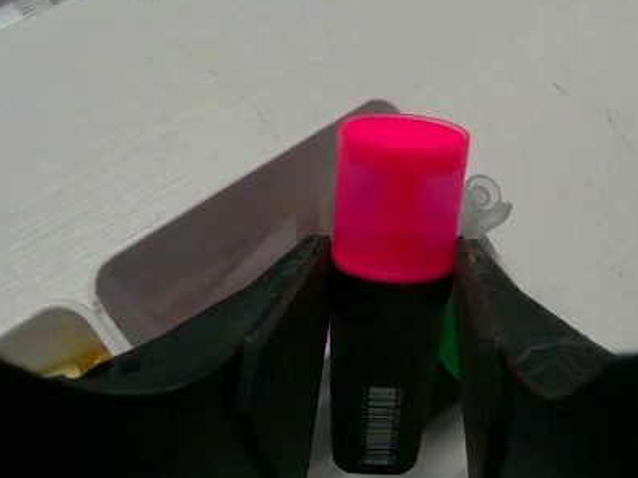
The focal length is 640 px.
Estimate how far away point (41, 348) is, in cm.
15.8
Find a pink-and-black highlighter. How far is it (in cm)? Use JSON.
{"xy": [399, 199], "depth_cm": 12.3}
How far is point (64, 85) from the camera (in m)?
0.337
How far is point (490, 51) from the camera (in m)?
0.366
